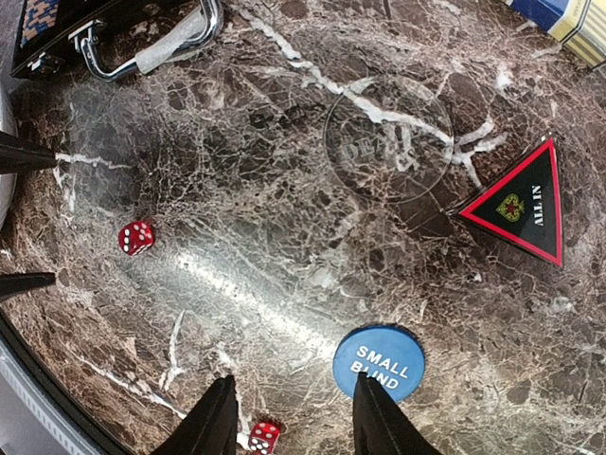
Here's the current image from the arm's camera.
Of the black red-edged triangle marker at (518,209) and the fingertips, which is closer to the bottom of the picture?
The fingertips.
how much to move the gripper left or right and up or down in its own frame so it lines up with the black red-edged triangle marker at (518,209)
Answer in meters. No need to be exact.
0.10 m right / 0.04 m up.
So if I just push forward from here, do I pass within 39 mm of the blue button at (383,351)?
No.
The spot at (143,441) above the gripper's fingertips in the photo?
No.
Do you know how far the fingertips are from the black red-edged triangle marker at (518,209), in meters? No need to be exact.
0.12 m.
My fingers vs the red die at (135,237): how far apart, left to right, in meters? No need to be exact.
0.09 m left.
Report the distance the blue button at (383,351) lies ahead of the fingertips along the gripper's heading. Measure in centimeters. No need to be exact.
5 cm.
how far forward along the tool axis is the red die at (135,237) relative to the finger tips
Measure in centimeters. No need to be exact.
9 cm.
